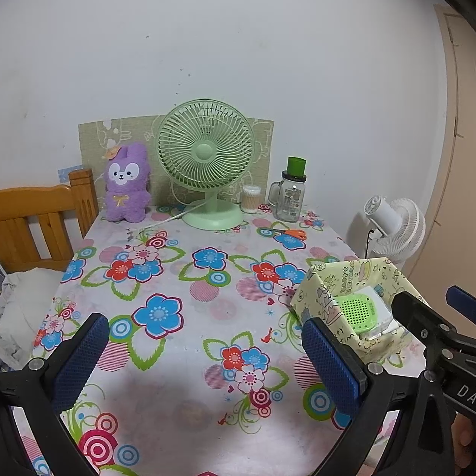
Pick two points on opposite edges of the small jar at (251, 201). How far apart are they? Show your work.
Real span ≈ 8.5 cm
Edges: (251, 185), (251, 213)
Apparent span = 213 − 185 = 28 px
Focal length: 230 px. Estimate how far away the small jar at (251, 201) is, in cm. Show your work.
Depth = focal length × real span / apparent span = 230 × 8.5 / 28 = 69.8 cm
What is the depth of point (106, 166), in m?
0.595
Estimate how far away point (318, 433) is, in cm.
19.4
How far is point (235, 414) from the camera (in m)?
0.231
